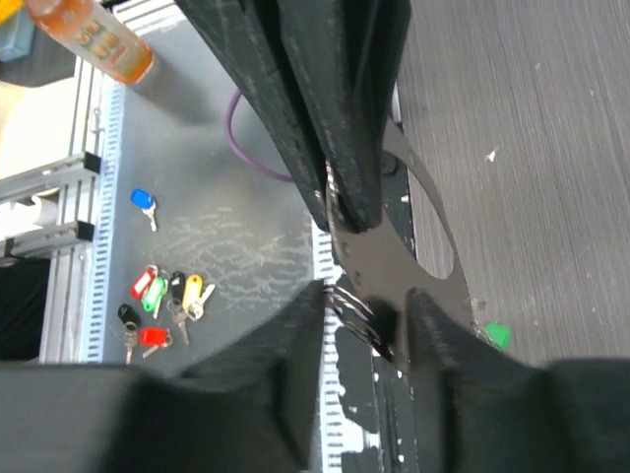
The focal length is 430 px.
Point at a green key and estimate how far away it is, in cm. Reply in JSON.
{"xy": [157, 290], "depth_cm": 58.8}
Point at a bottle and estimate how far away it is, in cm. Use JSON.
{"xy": [93, 25], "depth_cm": 59.8}
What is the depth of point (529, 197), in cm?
46.3
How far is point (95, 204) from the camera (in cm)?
66.9
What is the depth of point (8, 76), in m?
2.21
